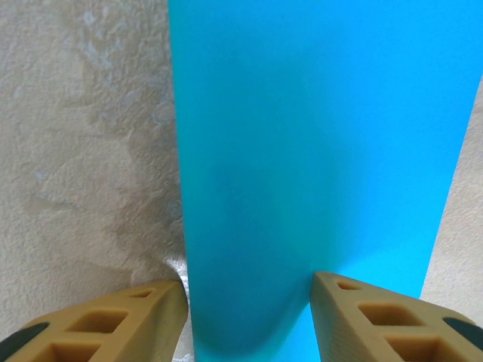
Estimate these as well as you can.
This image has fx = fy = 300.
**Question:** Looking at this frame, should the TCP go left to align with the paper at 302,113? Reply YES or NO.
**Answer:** NO

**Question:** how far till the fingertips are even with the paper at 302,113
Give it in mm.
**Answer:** 6

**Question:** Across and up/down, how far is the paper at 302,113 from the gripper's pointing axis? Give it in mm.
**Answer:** right: 15; up: 54

